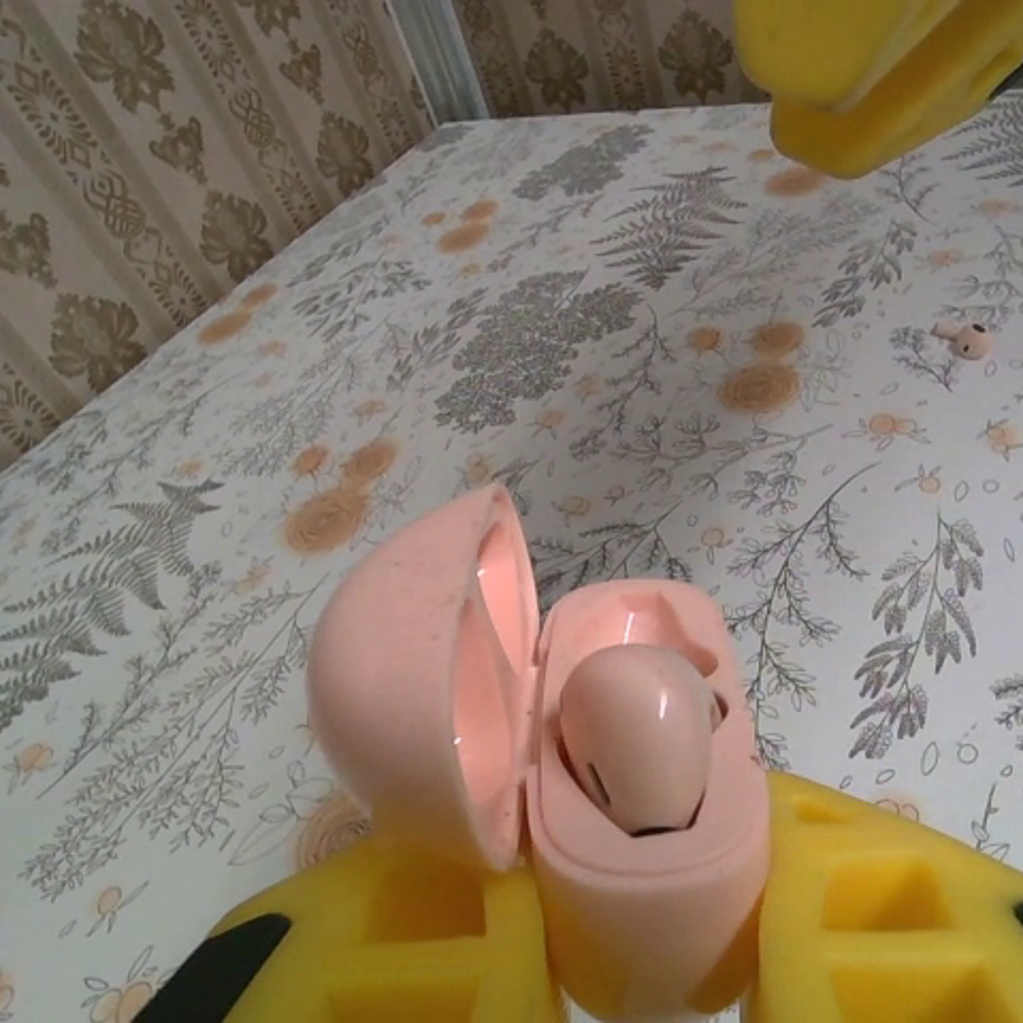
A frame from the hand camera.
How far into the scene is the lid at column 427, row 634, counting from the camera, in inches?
Approximately 2.7 inches.
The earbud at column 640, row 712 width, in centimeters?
roughly 1.3 centimeters
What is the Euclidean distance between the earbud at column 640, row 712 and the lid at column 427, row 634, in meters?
That's roughly 0.019 meters.
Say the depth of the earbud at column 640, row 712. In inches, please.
The earbud at column 640, row 712 sits about 2.7 inches away.
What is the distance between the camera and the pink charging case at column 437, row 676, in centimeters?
The depth is 6.6 centimeters.
